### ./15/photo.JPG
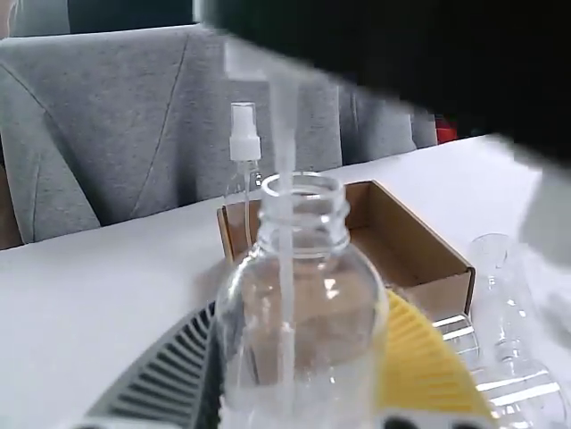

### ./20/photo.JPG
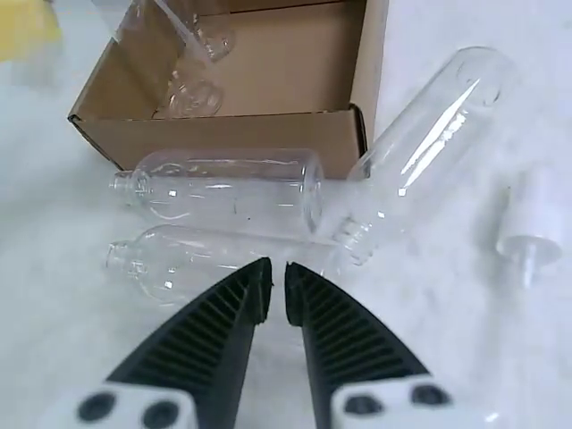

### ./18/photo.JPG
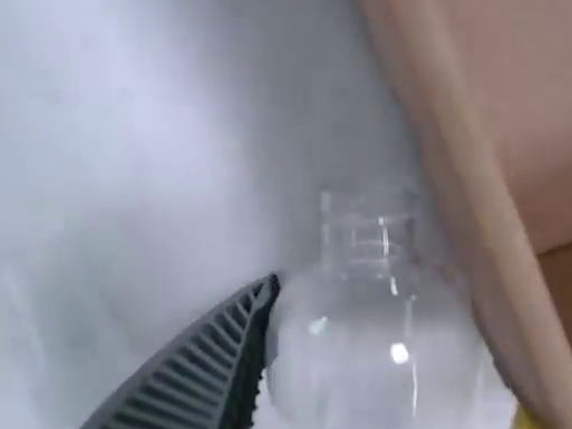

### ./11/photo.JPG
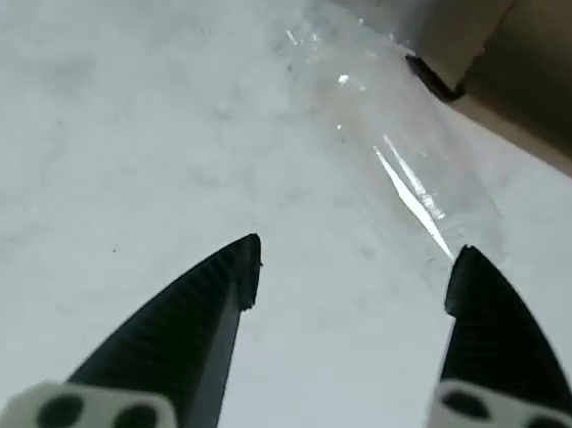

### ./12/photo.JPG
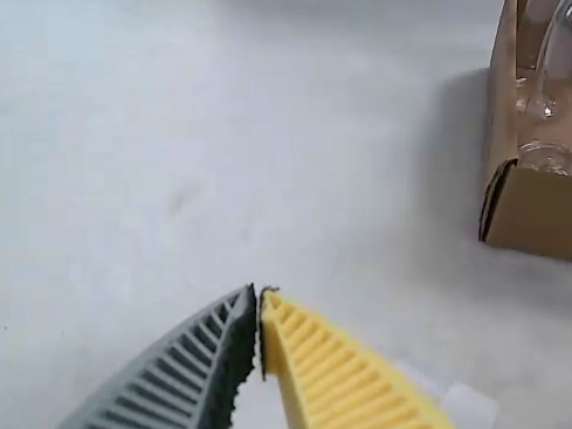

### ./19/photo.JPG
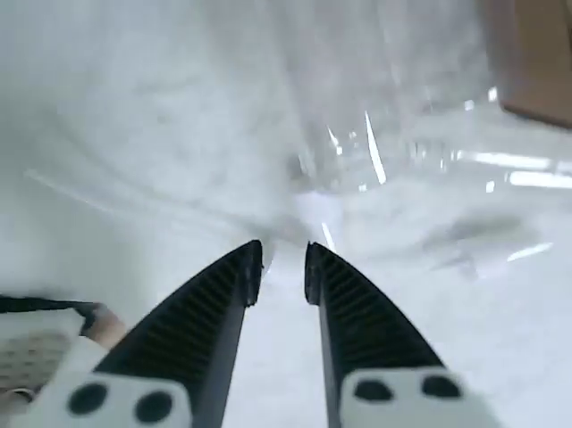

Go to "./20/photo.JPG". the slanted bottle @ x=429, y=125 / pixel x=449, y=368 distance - 13.2 centimeters
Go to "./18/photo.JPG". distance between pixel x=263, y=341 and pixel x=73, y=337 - 5.9 centimeters
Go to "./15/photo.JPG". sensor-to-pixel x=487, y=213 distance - 44.0 centimeters
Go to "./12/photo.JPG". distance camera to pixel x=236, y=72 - 32.9 centimeters
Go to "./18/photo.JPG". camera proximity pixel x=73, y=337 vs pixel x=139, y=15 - pixel x=139, y=15
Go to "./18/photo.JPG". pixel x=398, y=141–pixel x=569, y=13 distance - 5.0 centimeters
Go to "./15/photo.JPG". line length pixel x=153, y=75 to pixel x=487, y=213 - 39.4 centimeters
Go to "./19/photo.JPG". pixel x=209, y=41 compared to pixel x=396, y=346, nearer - pixel x=396, y=346
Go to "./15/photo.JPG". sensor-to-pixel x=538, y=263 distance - 35.8 centimeters
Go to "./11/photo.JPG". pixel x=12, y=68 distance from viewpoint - 18.3 centimeters
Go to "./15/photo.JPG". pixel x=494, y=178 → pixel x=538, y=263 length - 17.8 centimeters
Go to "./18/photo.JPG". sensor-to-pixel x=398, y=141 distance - 11.9 centimeters
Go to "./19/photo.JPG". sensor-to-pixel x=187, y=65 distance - 17.6 centimeters
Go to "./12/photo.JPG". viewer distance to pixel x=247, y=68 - 33.0 centimeters
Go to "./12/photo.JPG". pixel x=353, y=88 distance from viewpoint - 31.1 centimeters
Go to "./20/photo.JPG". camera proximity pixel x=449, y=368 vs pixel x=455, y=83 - pixel x=449, y=368
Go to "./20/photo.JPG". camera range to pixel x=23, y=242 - 24.9 centimeters
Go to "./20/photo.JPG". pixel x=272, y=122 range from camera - 19.8 centimeters
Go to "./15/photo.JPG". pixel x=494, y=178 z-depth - 50.8 centimeters
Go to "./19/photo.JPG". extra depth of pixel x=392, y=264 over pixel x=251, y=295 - 9.5 centimeters
